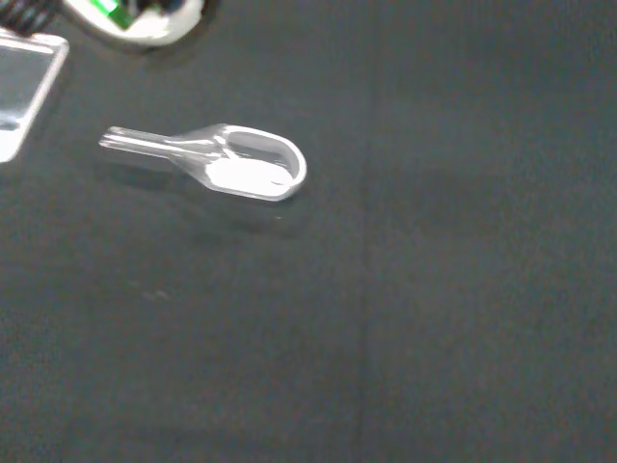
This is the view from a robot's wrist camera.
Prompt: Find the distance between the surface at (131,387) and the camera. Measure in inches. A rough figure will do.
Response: Its depth is about 10 in.

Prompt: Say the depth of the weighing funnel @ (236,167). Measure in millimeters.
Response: Estimated at 319 mm.

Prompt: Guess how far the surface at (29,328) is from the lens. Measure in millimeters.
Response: About 260 mm from the camera.

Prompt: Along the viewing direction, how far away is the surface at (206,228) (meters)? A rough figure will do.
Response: The camera is 0.30 m from the surface at (206,228).

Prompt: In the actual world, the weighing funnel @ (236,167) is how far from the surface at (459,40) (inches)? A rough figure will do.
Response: Around 7 in.

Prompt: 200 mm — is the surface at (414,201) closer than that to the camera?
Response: No

